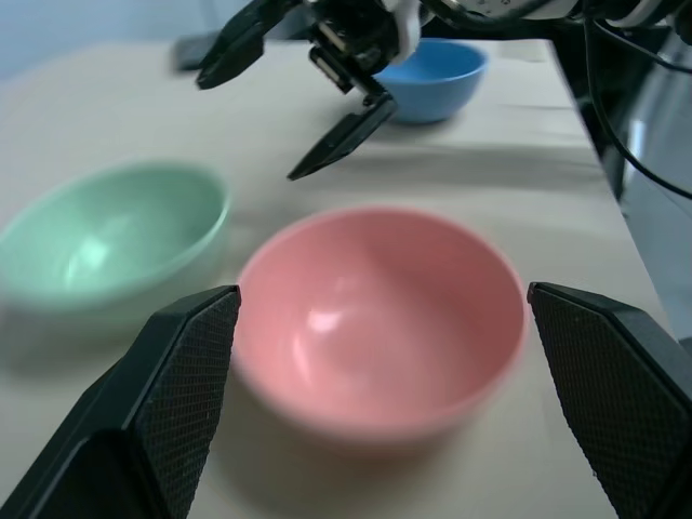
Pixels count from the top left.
Query: Is the spot at <644, 371> nearer than 30 millimetres to the camera or not? (yes/no)
Result: No.
Query: Is the spot at <670, 435> nearer than 100 millimetres to the camera or not? (yes/no)
Result: Yes.
Query: Is the spot at <450, 446> nearer than 400 millimetres to the camera or not? (yes/no)
Result: Yes.
Query: Is the spot at <300, 260> nearer than 500 millimetres to the camera or not? (yes/no)
Result: Yes.
Query: Is the spot at <551, 56> nearer than 400 millimetres to the camera or not? (yes/no)
Result: No.
Query: Is the spot at <573, 197> nearer than 700 millimetres to the camera or not? (yes/no)
Result: Yes.
